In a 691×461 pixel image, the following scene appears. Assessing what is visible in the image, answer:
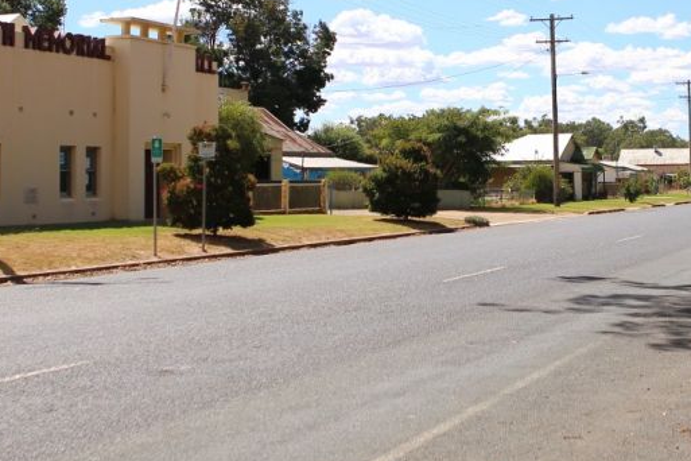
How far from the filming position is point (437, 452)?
7.52 m

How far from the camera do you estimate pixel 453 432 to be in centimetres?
807

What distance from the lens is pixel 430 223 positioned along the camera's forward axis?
1662 inches

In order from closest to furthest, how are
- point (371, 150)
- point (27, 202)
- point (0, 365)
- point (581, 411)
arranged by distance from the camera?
point (581, 411), point (0, 365), point (27, 202), point (371, 150)

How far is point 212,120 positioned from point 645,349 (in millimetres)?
30459

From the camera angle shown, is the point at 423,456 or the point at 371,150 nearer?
the point at 423,456

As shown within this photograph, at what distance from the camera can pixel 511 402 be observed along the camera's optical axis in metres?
9.08

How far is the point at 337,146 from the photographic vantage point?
7964 centimetres

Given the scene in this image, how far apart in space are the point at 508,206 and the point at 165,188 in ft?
117

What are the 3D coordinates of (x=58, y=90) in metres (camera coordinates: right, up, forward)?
(-8.31, 4.05, 33.20)

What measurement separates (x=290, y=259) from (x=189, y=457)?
58.1 feet

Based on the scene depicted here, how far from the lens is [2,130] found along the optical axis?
1227 inches

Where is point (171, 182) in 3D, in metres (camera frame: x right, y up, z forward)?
(-4.41, 1.23, 29.32)

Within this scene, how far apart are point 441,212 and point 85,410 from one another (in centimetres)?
4438

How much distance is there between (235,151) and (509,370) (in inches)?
776

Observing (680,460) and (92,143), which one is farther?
(92,143)

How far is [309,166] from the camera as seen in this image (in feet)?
205

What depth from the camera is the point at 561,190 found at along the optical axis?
250 feet

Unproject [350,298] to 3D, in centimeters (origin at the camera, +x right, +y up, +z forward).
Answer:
(7, -91, 1595)

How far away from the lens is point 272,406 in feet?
28.9

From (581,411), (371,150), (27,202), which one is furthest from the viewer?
(371,150)

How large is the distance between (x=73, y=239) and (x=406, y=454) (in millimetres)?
20355

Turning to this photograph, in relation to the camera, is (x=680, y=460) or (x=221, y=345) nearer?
(x=680, y=460)
